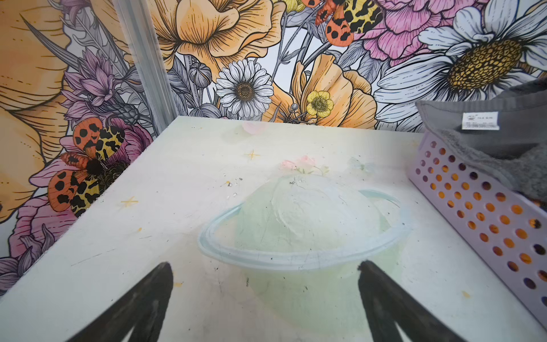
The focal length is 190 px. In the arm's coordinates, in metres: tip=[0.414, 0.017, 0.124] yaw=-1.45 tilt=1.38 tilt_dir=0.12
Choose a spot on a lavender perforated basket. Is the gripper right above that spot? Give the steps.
Lavender perforated basket: at (485, 225)
Where the gripper would land: (263, 341)
Error right in the image ≈ 0.240 m
Error up in the image ≈ 0.082 m
Image right, in the arm's axes = (cos(yaw), sin(yaw)) = (cos(-1.45), sin(-1.45)) = (0.121, -0.993)
Image up, in the arm's axes = (-sin(yaw), cos(yaw)) = (0.993, 0.121)
Move = error right × image right + error up × image up = 0.240 × (0.121, -0.993) + 0.082 × (0.993, 0.121) = (0.110, -0.228) m
New position = tip + move = (0.414, 0.017) + (0.110, -0.228) = (0.524, -0.211) m
Distance to move = √(0.110² + (-0.228)²) = 0.253 m
Lined up (within 0.02 m)? 0.253 ≥ 0.02, so no
